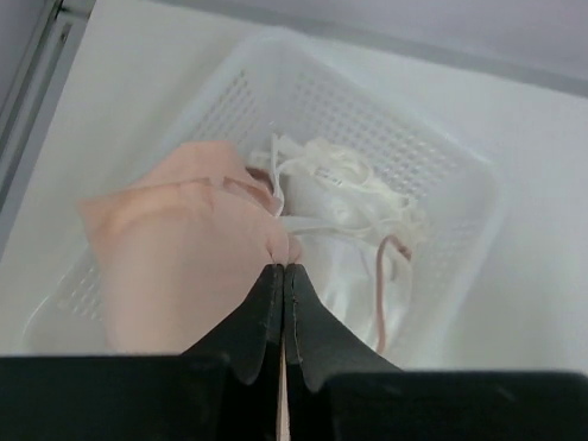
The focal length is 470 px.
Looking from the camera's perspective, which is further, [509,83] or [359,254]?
[509,83]

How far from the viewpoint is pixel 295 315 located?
99 millimetres

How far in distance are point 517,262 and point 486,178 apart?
0.132 metres

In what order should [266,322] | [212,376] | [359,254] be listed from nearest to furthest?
[212,376]
[266,322]
[359,254]

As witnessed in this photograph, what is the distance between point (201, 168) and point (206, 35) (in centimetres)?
37.0

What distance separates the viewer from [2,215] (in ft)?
1.491

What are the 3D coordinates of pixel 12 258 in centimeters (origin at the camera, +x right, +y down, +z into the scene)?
(-27.1, 3.7, 43.7)

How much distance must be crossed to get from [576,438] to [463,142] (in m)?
0.390

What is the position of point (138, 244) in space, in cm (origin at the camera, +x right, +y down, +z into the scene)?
(-6.6, 1.0, 19.5)

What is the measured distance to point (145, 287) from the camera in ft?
0.618

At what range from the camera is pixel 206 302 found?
180mm

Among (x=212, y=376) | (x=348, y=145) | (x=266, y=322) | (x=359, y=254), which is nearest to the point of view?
(x=212, y=376)

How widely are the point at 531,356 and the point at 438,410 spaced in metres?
0.489

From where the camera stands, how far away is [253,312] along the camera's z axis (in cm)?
10.2

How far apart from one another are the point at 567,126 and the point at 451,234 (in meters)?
0.233

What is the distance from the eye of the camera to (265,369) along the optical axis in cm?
7.1

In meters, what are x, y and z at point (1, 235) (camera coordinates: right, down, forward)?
(-0.289, 0.015, 0.447)

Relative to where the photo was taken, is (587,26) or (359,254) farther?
(587,26)

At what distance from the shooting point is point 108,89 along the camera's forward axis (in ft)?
1.600

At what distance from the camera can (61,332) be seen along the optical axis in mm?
351

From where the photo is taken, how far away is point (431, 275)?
0.393m

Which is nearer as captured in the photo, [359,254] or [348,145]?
[359,254]

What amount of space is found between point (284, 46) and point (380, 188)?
0.531ft
